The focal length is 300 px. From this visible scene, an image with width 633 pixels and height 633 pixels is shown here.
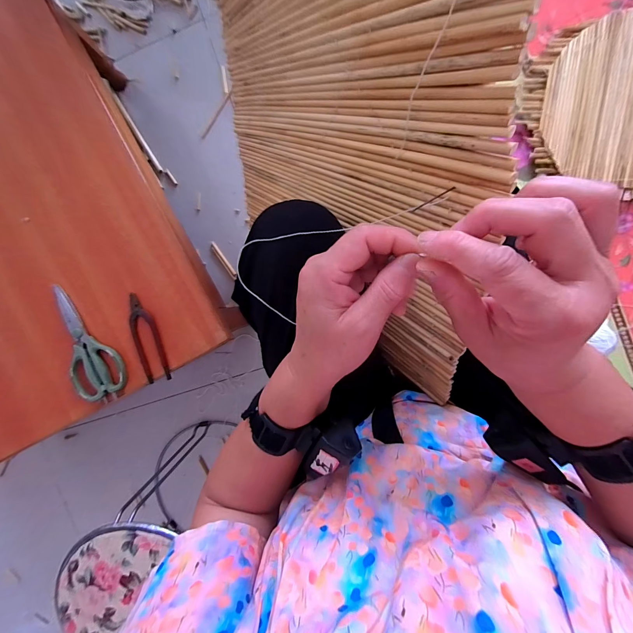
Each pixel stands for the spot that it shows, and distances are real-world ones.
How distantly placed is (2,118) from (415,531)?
83.6 centimetres

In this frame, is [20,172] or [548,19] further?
[548,19]

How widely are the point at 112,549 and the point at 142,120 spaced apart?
37.01 inches

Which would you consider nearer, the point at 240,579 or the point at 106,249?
the point at 240,579

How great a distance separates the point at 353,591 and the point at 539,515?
13.7cm

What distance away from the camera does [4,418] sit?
561 millimetres

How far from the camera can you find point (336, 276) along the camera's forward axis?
183 millimetres

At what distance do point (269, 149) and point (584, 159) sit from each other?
24.30 inches

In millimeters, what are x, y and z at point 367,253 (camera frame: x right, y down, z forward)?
(31, -38, 183)

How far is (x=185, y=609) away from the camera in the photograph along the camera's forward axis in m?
0.21

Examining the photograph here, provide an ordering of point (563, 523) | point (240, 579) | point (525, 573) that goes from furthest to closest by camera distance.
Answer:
point (240, 579) > point (563, 523) > point (525, 573)

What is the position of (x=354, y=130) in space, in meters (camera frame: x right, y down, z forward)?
(0.036, -0.176, 0.284)

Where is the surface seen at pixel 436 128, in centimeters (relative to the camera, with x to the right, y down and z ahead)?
(8.2, -12.9, 20.6)

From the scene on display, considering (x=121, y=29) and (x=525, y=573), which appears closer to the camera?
(x=525, y=573)

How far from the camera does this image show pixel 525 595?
0.550ft

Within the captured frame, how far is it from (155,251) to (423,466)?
497 mm

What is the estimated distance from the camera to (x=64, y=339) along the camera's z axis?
536mm

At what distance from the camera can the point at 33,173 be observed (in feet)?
1.69

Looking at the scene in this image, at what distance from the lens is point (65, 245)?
52.8 centimetres

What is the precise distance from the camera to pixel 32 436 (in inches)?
22.36

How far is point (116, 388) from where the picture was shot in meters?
0.53

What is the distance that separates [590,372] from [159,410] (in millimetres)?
898

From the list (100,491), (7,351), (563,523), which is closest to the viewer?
(563,523)
